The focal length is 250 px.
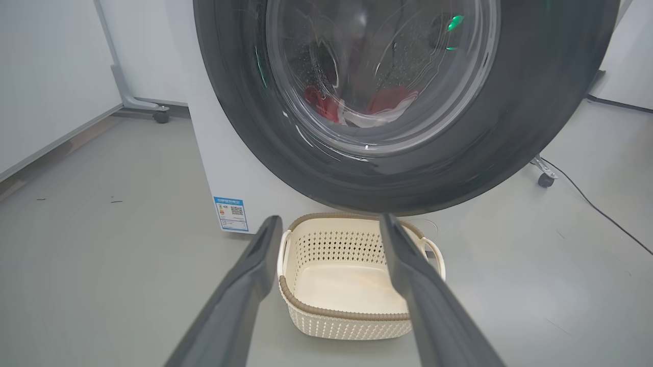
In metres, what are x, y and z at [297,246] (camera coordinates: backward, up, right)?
(-0.507, -0.107, -0.060)

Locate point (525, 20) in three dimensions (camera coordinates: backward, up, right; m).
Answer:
(-0.284, 0.208, 0.236)

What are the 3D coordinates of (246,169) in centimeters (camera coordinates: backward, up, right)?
(-46.1, 4.4, -14.9)

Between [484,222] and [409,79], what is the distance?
0.572 metres

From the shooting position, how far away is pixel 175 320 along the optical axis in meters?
0.410

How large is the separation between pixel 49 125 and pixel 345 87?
2.783 feet

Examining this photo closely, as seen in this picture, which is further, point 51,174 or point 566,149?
point 566,149

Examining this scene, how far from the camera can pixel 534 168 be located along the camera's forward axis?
3.307ft

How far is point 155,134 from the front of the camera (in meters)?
0.804

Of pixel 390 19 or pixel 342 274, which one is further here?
pixel 342 274

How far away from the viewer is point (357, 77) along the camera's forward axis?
0.418 meters

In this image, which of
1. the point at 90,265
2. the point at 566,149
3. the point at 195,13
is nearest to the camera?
the point at 195,13

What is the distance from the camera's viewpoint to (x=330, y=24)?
368 mm

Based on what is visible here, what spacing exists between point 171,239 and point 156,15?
670 millimetres

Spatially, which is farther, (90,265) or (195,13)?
(90,265)

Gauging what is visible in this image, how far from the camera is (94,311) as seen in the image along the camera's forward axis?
387 millimetres

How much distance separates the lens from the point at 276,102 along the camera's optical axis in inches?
14.90

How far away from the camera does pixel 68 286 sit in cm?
40.5

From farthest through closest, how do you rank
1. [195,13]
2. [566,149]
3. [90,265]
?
[566,149]
[90,265]
[195,13]

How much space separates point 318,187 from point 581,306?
726mm

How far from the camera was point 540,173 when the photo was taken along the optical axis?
3.250ft

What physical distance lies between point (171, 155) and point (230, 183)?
1.281ft

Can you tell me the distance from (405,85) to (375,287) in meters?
0.402
